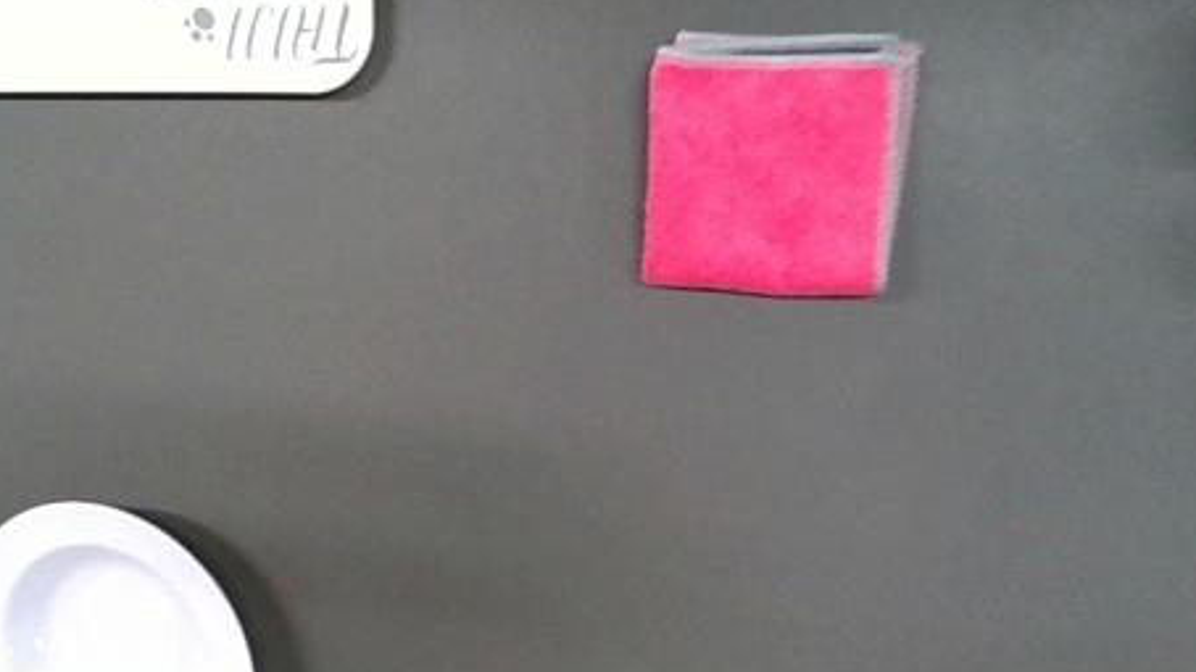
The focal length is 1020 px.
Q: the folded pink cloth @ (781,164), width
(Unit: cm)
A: 12.4 cm
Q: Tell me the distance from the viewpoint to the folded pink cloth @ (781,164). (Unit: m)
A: 0.500 m
